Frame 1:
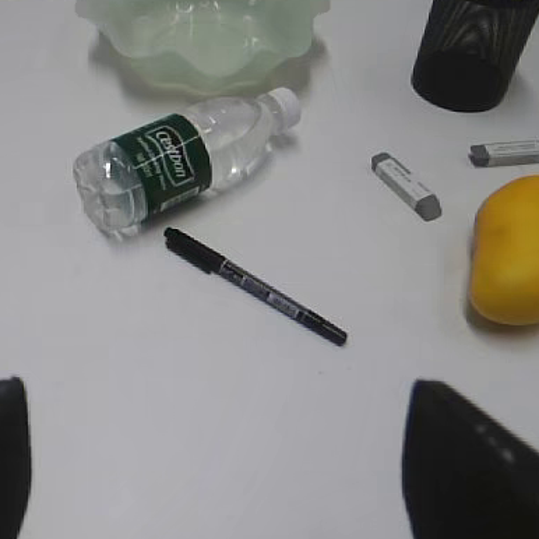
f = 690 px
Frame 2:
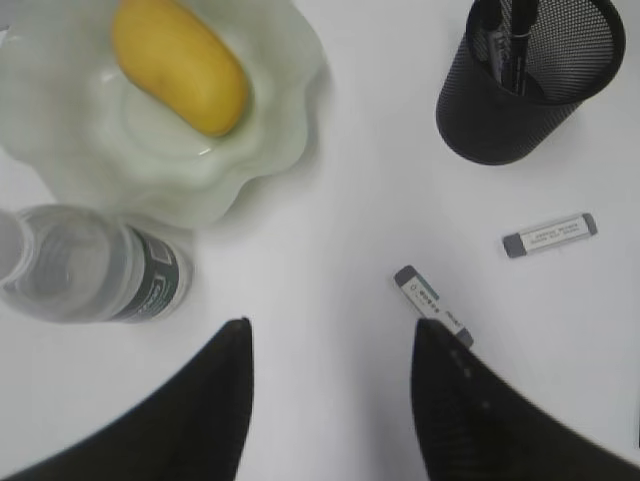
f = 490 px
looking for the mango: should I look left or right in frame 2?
Left

